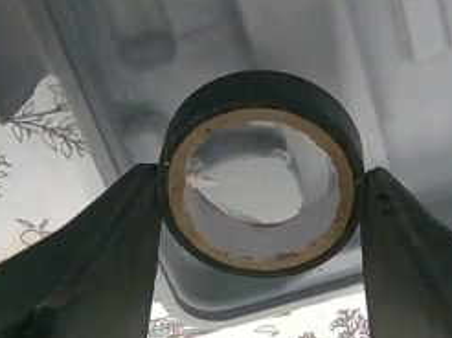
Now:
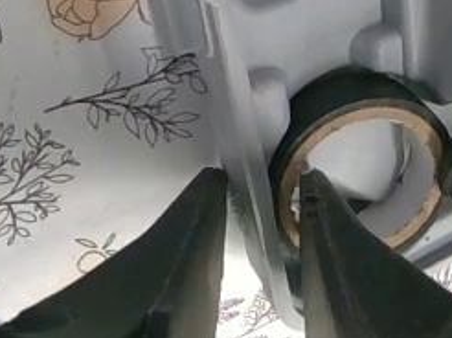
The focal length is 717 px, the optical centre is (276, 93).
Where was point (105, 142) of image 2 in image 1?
[29, 151]
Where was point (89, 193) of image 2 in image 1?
[22, 187]
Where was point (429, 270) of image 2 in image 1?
[315, 298]
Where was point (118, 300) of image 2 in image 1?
on the gripper
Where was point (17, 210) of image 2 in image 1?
out of view
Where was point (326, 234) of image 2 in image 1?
on the gripper
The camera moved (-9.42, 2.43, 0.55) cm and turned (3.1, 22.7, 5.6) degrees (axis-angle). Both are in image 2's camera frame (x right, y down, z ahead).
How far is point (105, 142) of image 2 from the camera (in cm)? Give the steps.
In image 1: (29, 151)
Lens distortion: small
Corrected for the turn = (29, 151) rotated by (-3.1, -22.7, -5.6) degrees = (-354, 258)
Disparity in x = -354 - 105 = -459 px
Pixels from centre = -354 - 276 = -630 px
Depth = (focal length * move right - pixels from centre * move ahead) / disparity = (717 * (-9.42) - (-630) * 0.55) / (-459) = (-6754.14 - (-346.5)) / (-459) = -6407.64 / (-459) = 14.0 cm
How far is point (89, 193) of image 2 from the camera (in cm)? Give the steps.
In image 1: (22, 187)
Lens distortion: small
Corrected for the turn = (22, 187) rotated by (-3.1, -22.7, -5.6) degrees = (-362, 306)
Disparity in x = -362 - 89 = -451 px
Pixels from centre = -362 - 276 = -638 px
Depth = (focal length * move right - pixels from centre * move ahead) / disparity = (717 * (-9.42) - (-638) * 0.55) / (-451) = (-6754.14 - (-350.9)) / (-451) = -6403.24 / (-451) = 14.2 cm
